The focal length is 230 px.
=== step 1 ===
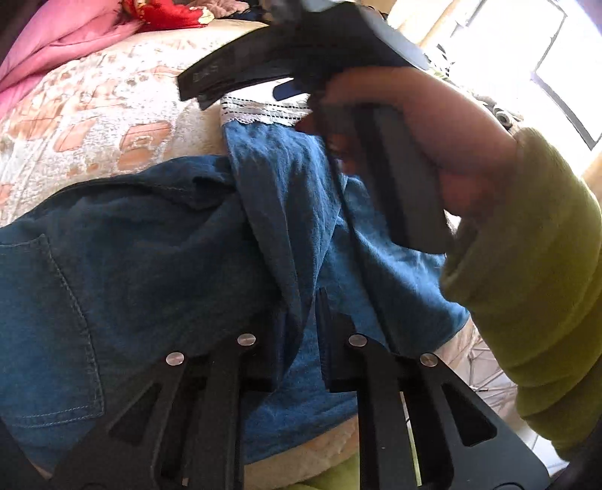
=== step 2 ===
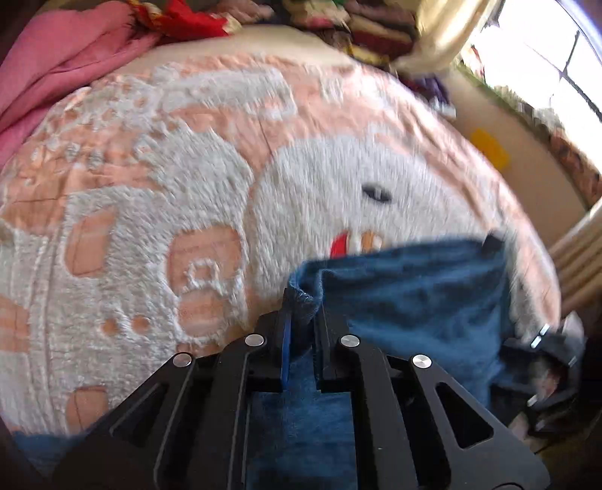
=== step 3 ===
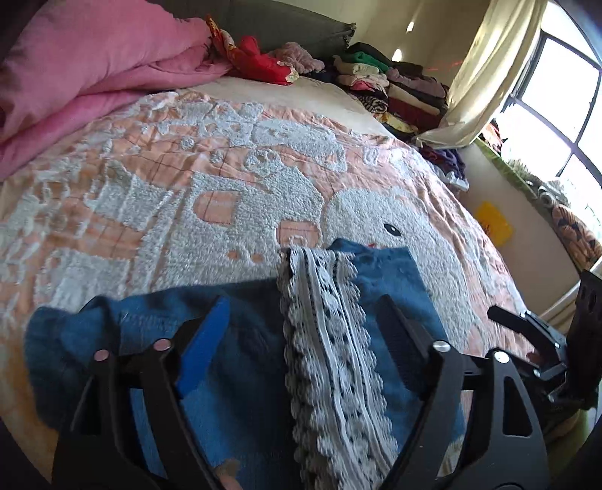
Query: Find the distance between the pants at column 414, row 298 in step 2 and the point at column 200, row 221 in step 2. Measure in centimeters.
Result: 15 cm.
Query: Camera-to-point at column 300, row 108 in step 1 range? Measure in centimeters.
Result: 23 cm.
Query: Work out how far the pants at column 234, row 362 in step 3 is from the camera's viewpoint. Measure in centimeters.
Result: 13 cm.
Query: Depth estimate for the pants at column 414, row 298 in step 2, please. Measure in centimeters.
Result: 13 cm.
